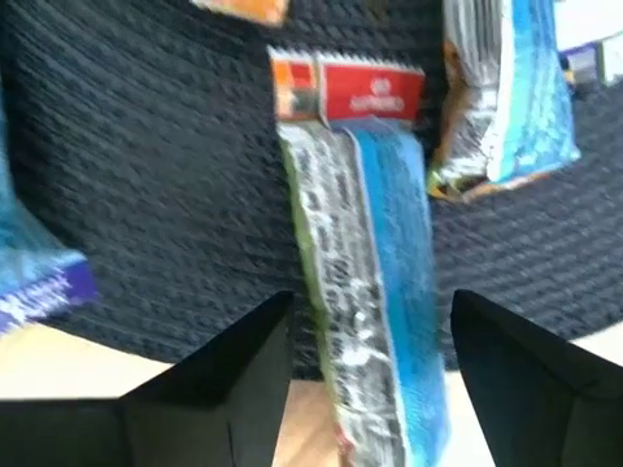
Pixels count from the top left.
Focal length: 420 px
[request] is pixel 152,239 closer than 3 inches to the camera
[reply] no
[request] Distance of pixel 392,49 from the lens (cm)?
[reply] 10.1 centimeters
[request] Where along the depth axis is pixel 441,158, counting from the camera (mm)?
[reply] 92 millimeters
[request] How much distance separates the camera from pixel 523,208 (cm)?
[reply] 11.2 centimeters
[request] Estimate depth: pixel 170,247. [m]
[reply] 0.108 meters
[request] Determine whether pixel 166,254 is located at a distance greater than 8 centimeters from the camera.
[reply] yes
